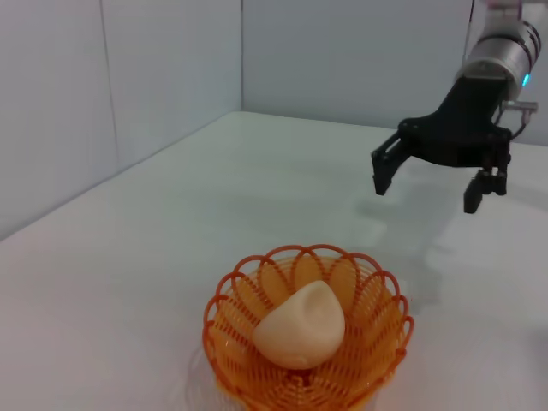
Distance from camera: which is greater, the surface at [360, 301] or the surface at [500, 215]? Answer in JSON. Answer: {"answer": "surface at [500, 215]"}
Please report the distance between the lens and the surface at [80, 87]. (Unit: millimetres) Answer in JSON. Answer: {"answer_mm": 605}
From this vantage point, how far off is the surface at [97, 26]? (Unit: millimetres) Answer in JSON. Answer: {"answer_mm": 613}
